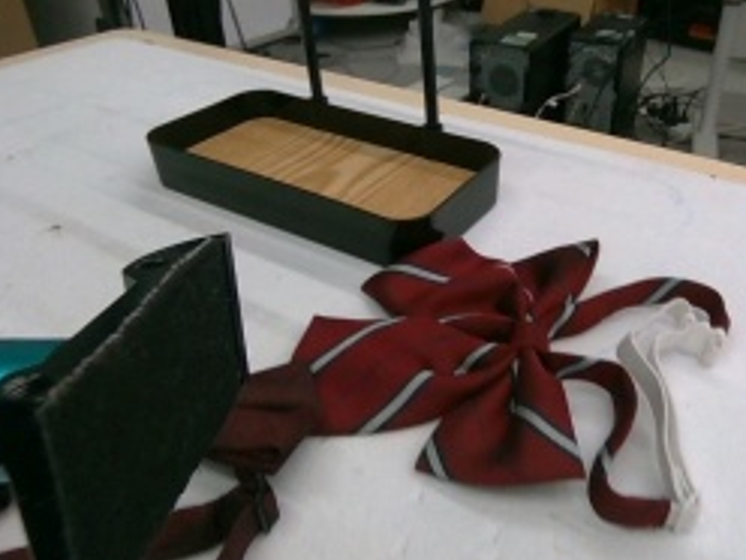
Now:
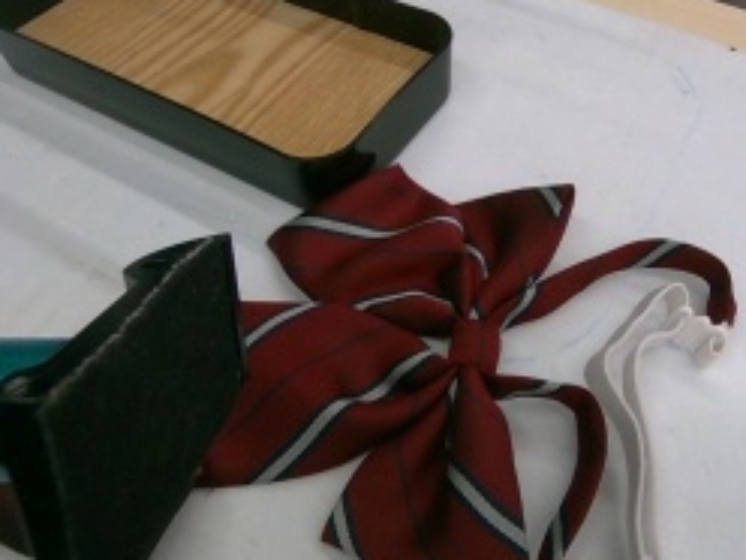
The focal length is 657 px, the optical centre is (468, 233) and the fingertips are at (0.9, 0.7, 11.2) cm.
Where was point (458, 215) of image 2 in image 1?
[510, 265]
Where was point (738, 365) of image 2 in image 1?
[736, 366]
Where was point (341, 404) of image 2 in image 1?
[428, 374]
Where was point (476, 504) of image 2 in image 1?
[540, 426]
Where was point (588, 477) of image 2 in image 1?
[624, 421]
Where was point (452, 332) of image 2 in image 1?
[513, 332]
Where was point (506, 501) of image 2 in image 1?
[562, 424]
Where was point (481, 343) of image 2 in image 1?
[535, 336]
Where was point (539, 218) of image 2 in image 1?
[573, 258]
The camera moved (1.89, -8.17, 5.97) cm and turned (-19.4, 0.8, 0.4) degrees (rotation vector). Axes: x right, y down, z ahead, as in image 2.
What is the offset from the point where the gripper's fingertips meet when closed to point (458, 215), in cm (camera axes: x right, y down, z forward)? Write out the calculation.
Same point in image 1: (510, 265)
Lens distortion: small
Without the rotation = (510, 265) rotated by (19.4, -0.8, -0.4) degrees = (502, 37)
Parallax in y = 37 - 215 = -178 px
Pixels from centre = 37 - 233 = -196 px
Depth = (focal length × move down - pixels from centre × move ahead) / parallax = (657 × (-8.17) - (-196) × 5.97) / (-178) = (-5367.69 - (-1170.12)) / (-178) = -4197.57 / (-178) = 23.6 cm
Right of the camera = (x - centre x) × depth / focal length = (458 - 468) × 23.6 / 657 = -0.4 cm
Down from the camera = (y - centre y) × depth / focal length = (215 - 233) × 23.6 / 657 = -0.6 cm
Offset = (right, down, depth) - fingertips = (-0.4, -0.6, 23.6) - (0.9, 0.7, 11.2) = (-1.3, -1.3, 12.4) cm
If I closed now, would that point be between the fingertips? no
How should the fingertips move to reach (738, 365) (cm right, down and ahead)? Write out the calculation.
Same point in image 1: (736, 366)
Lens distortion: small
Without the rotation = (736, 366) rotated by (19.4, -0.8, -0.4) degrees = (723, 139)
Parallax in y = 139 - 365 = -226 px
Pixels from centre = 139 - 233 = -94 px
Depth = (focal length × move down - pixels from centre × move ahead) / parallax = (657 × (-8.17) - (-94) × 5.97) / (-226) = (-5367.69 - (-561.18)) / (-226) = -4806.51 / (-226) = 21.3 cm
Right of the camera = (x - centre x) × depth / focal length = (738 - 468) × 21.3 / 657 = 8.8 cm
Down from the camera = (y - centre y) × depth / focal length = (365 - 233) × 21.3 / 657 = 4.3 cm
Offset = (right, down, depth) - fingertips = (8.8, 4.3, 21.3) - (0.9, 0.7, 11.2) = (7.9, 3.6, 10.1) cm
If I closed now, would that point be between the fingertips? no
